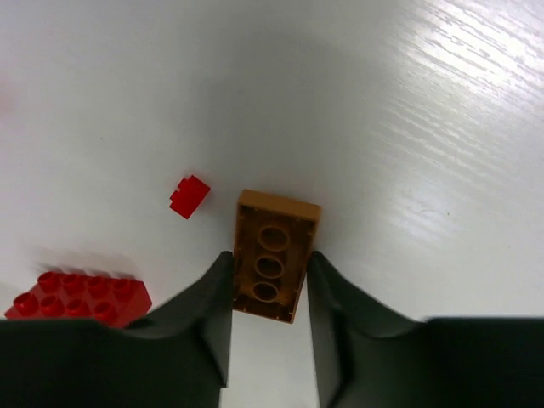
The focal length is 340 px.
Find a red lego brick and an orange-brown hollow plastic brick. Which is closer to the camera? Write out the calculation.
Red lego brick: at (116, 302), depth ≈ 17.2 cm
Orange-brown hollow plastic brick: at (276, 227), depth ≈ 13.1 cm
Compare the depths: 13.1 < 17.2
Closer: orange-brown hollow plastic brick
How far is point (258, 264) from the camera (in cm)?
14.3
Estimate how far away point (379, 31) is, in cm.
9.7
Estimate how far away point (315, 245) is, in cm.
14.5
